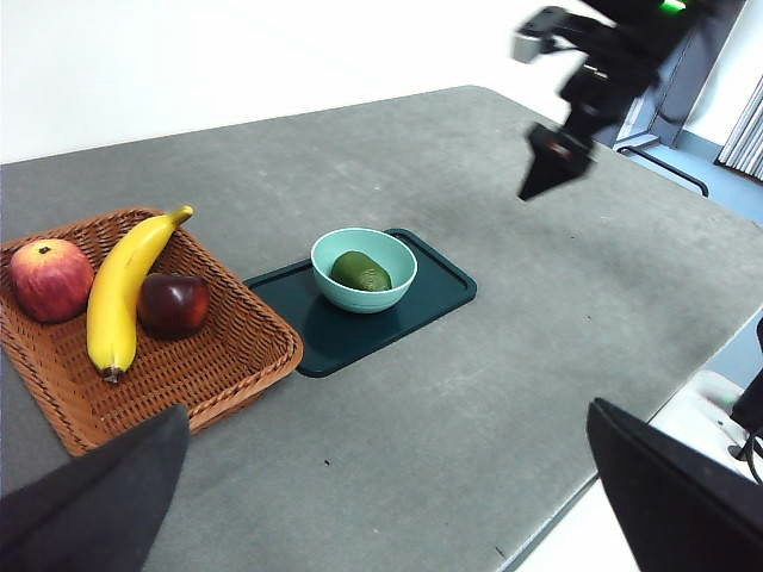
Measured along the approach axis, the fingertips are short of the basket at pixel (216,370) by 35 cm.
In the left-right direction, the basket is displaced from the claw by 17 cm left.
